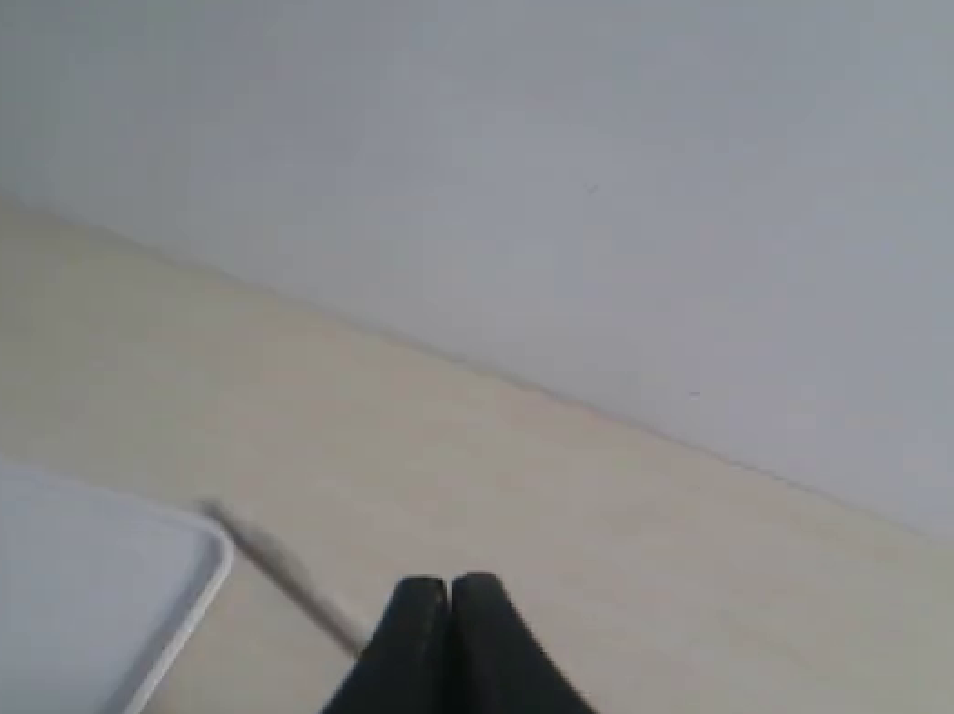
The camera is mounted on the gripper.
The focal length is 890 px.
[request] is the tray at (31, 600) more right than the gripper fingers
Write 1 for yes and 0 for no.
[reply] 0
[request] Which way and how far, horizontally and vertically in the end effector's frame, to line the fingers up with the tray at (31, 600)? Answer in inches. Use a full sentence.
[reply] Shift 8.2 in to the left and 7.5 in down.
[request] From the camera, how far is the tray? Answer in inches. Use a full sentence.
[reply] The depth of the tray is 18.5 in.
